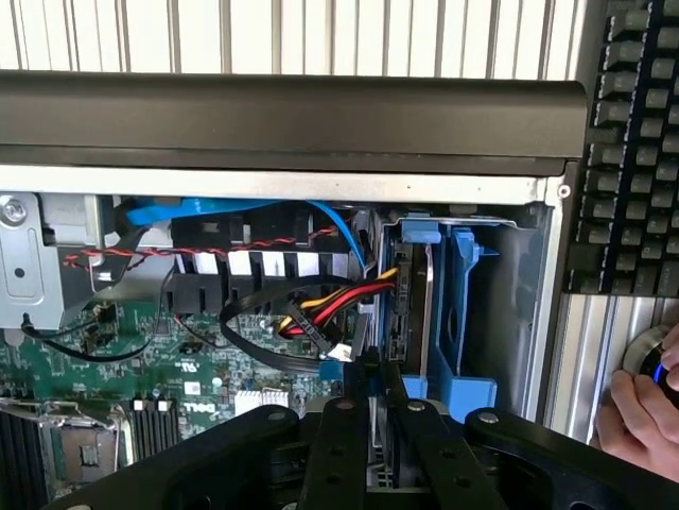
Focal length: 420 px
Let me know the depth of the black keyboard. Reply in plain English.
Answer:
Close to 303mm.
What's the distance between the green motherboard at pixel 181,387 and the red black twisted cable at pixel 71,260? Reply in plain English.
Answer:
186mm
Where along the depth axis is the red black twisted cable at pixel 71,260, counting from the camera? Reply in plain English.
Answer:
Close to 206mm.
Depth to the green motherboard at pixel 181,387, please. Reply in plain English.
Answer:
It's about 357mm away.
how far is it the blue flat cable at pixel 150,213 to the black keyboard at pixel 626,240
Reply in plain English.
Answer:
That's roughly 318mm.
